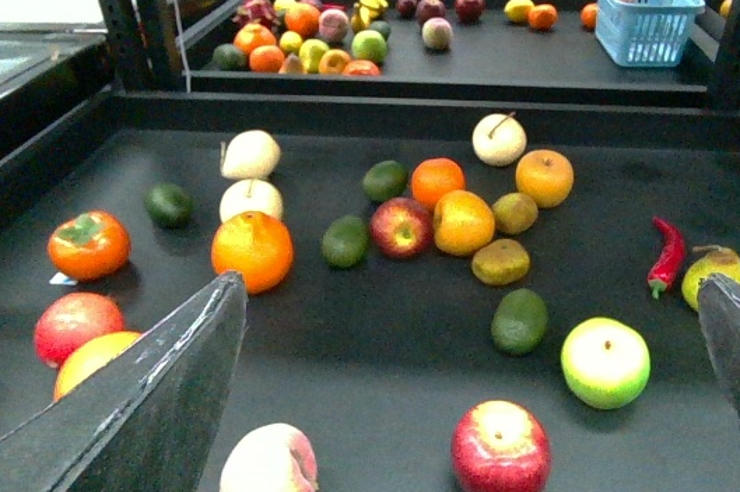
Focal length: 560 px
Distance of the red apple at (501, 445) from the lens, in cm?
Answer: 45.4 cm
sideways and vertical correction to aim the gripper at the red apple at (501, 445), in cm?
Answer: right: 5.6 cm and down: 35.4 cm
